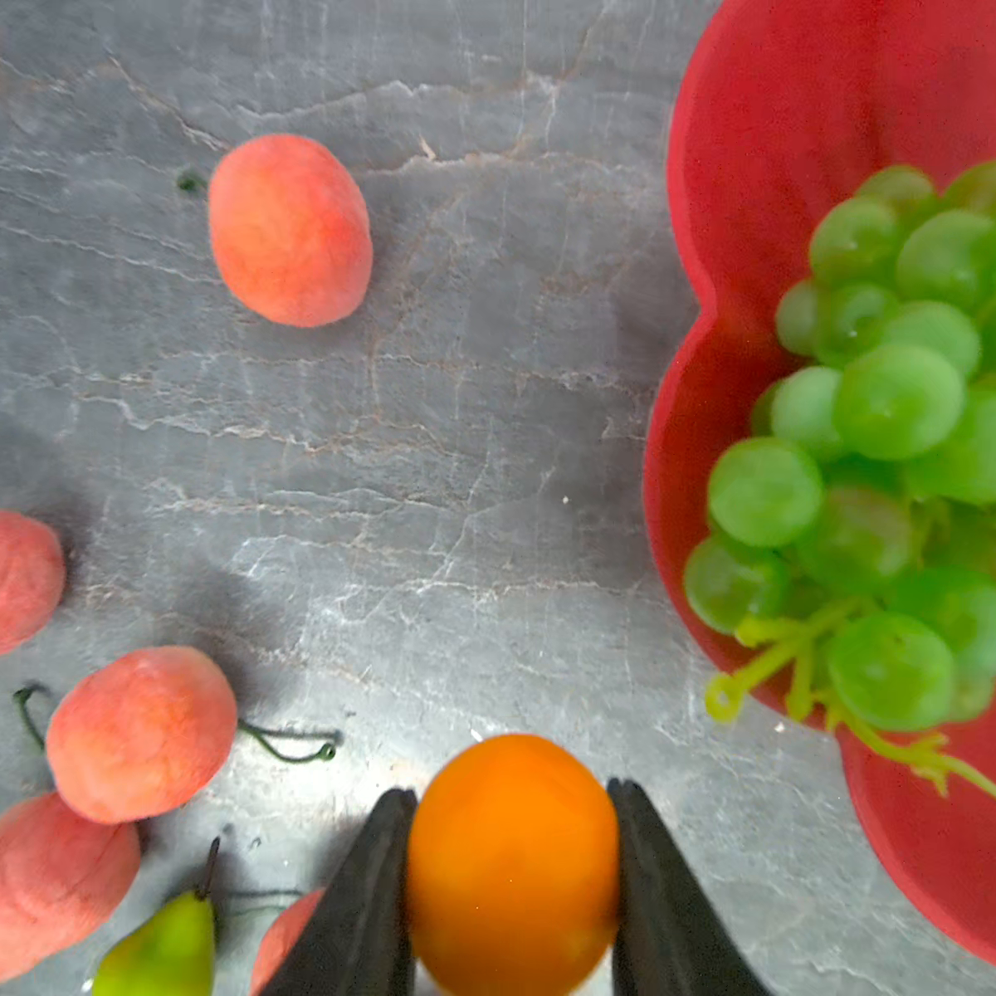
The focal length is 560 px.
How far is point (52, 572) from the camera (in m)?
0.160
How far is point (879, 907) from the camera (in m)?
0.164
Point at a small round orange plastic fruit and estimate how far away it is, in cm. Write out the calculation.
Location: (511, 883)
Endpoints: (407, 865), (617, 865)
Apparent span = 617 − 407 = 210 px
True span ≈ 2.8 cm
Distance = focal length × true span ÷ apparent span = 560 × 2.8 ÷ 210 = 7.5 cm
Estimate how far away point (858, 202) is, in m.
0.125
